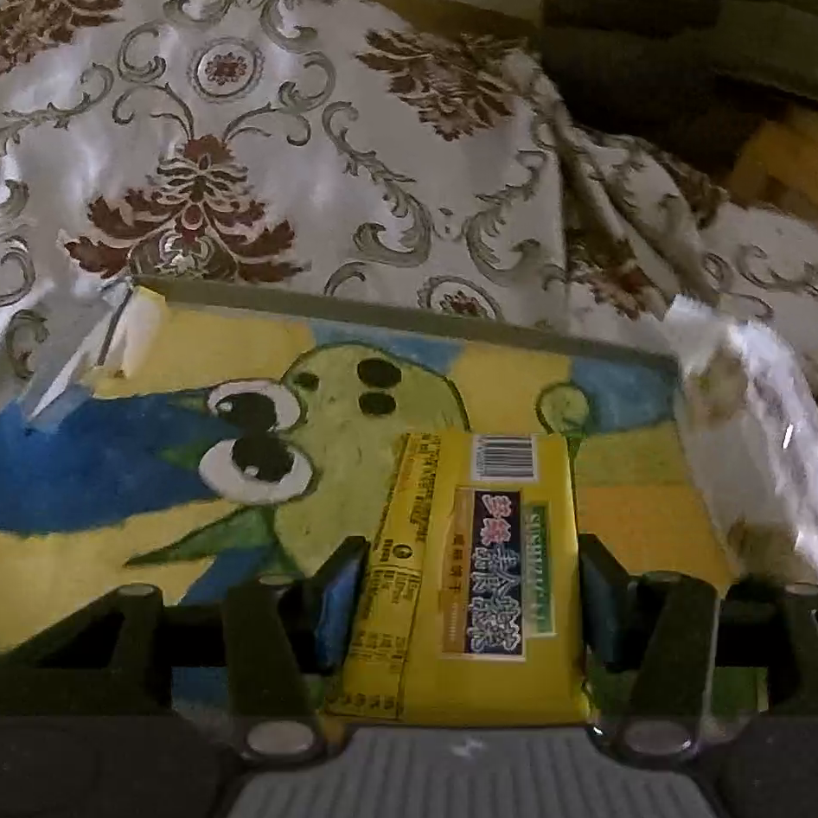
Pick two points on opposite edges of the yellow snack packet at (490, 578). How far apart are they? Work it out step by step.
True span ≈ 4.4 cm
Endpoints: (364, 578), (578, 578)
Span in pixels = 578 - 364 = 214 px
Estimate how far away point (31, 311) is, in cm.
32.2
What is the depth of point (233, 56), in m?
0.471
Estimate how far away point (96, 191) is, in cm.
38.0
